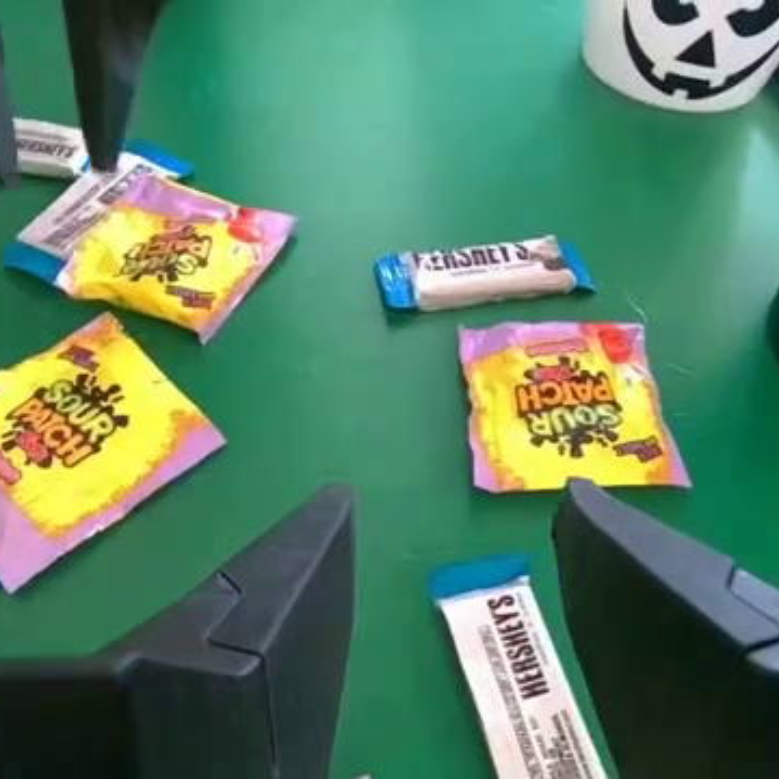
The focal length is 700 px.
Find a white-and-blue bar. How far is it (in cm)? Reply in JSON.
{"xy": [507, 671], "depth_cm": 20.6}
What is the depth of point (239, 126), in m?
0.369
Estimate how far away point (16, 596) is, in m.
0.218
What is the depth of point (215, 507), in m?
0.240
